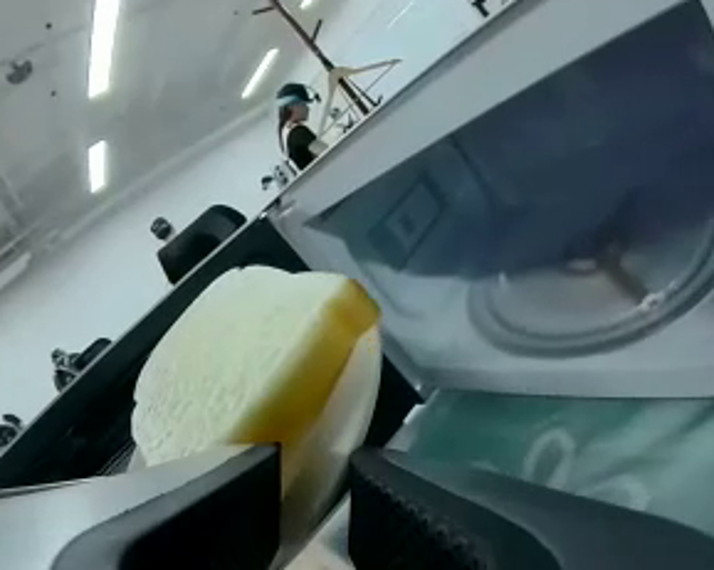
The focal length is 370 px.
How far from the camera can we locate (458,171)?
1.474 feet

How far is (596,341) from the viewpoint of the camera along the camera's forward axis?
0.772 feet

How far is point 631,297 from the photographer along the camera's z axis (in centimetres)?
23.8

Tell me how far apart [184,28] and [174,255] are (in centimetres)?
347.0

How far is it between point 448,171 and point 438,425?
29.5 cm

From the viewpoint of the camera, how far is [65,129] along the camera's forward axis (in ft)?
10.134

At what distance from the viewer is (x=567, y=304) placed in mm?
283

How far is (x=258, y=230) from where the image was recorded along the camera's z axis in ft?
0.973

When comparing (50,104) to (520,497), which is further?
(50,104)

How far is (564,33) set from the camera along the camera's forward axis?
112mm

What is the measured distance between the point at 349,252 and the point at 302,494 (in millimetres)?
238

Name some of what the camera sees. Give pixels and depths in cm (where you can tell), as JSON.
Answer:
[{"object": "bread", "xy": [245, 356]}, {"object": "turntable", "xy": [621, 277], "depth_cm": 25.8}]

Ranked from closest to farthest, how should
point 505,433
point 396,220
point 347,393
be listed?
point 347,393, point 505,433, point 396,220

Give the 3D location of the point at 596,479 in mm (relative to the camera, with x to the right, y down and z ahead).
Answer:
(152, 124, 204)

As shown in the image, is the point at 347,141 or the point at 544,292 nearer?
the point at 347,141

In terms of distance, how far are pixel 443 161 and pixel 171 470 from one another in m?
0.440

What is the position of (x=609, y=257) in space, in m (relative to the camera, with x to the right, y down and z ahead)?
(0.211, -0.020, 0.284)

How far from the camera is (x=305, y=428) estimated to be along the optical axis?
11.2 centimetres
